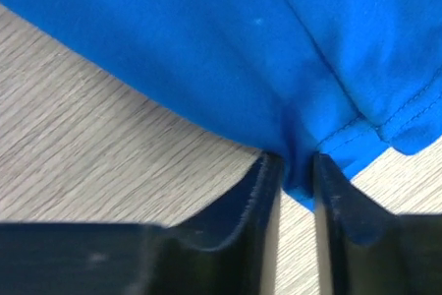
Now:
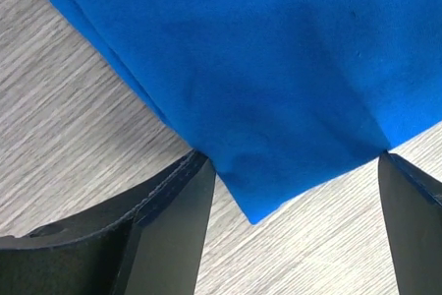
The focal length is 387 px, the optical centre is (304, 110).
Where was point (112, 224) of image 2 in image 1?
on the gripper
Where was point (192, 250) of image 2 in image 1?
on the gripper
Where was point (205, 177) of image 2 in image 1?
on the gripper
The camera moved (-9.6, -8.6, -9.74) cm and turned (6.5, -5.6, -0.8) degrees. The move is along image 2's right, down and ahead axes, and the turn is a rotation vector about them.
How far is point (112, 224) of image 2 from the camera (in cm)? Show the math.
In image 1: it moves with the camera, so can't triangulate
Depth by eye ≈ 7.4 cm
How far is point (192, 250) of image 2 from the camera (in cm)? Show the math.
In image 1: it moves with the camera, so can't triangulate
Depth by eye ≈ 11.7 cm
